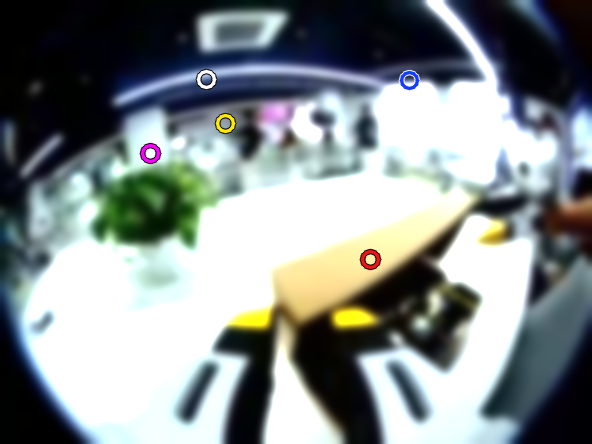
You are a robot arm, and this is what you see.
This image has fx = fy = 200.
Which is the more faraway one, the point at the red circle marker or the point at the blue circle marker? The point at the blue circle marker.
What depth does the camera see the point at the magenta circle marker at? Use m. 3.70 m.
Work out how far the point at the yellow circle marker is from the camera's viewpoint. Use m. 5.84 m.
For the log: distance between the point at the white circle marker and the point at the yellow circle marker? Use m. 2.52 m.
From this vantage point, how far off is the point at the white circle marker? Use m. 3.36 m.
